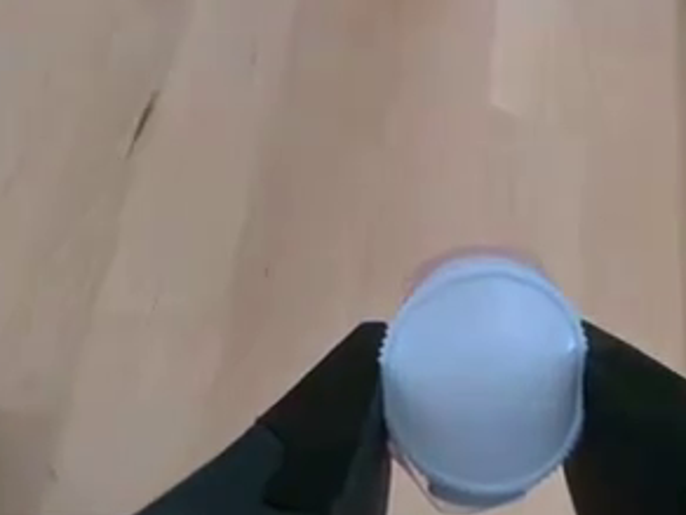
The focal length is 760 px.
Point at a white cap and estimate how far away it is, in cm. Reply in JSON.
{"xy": [485, 349], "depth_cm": 9.0}
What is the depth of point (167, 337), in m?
0.29
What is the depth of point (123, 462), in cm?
26.9
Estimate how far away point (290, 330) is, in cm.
29.7
